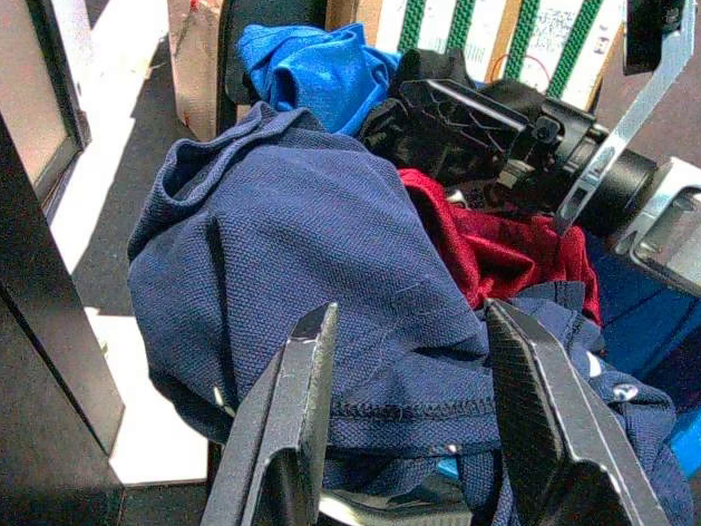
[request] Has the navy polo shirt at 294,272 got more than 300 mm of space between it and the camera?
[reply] No.
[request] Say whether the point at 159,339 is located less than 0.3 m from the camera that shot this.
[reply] Yes.
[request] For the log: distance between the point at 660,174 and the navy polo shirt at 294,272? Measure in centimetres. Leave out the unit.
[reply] 17.9
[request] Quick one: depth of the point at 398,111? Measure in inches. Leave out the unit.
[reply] 10.0
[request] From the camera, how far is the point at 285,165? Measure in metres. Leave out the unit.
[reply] 0.189
